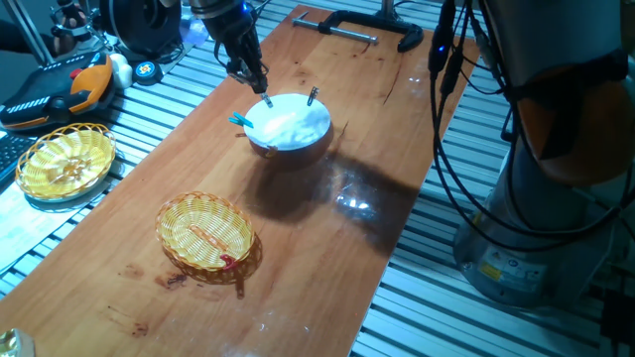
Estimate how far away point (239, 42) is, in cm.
74.2
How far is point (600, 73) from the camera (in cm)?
44.2
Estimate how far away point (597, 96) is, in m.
0.448
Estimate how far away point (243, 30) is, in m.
0.720
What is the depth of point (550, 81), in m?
0.465
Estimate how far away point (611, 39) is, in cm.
43.4
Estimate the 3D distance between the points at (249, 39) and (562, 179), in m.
0.524
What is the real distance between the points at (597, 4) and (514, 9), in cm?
7.2
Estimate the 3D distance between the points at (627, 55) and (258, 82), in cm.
55.0
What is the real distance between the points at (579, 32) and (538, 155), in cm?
13.3
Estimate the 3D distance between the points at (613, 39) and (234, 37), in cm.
51.0
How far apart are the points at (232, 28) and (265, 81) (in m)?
0.141
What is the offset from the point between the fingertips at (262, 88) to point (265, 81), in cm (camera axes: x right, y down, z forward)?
0.6, -1.2, -0.5
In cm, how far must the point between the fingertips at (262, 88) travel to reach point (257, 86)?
2.7
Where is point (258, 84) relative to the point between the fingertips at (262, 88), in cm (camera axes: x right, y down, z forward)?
-0.3, -0.1, -3.0
